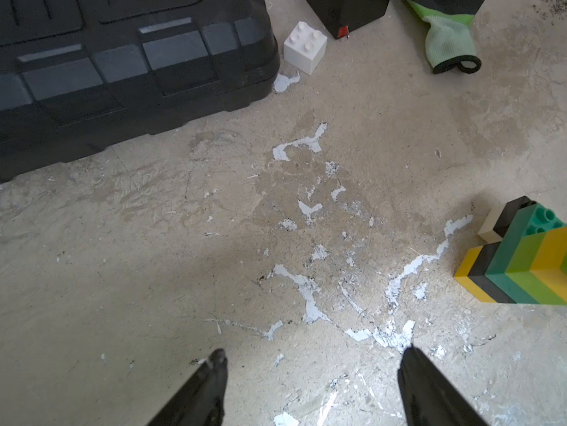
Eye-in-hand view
Measuring the gap starting at the gripper and ending at the glove, which direction would the ruler point, from the camera's view, left or right?
(a) right
(b) left
Answer: a
Which side of the glove is its near side to the gripper, right or left, as the camera sees it?
(a) left
(b) right
Answer: a
Rotate the picture 90 degrees anticlockwise: which edge, bottom or top, is the black case near (88, 63) now closer to?
(a) bottom
(b) top
Answer: a
